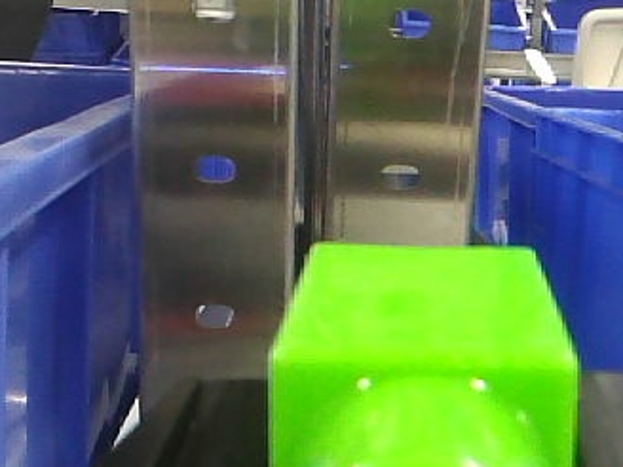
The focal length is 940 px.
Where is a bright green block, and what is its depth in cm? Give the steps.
Pixel: (426, 374)
Endpoints: (271, 456), (571, 458)
Size in the image = sqrt((571 - 271)**2 + (458 - 456)**2) = 300 px
Physical size ~ 2.9 cm
Depth = focal length * physical size / size in the image = 940 * 2.9 / 300 = 9.1 cm
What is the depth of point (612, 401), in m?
0.10
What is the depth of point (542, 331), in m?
0.09
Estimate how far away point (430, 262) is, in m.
0.11
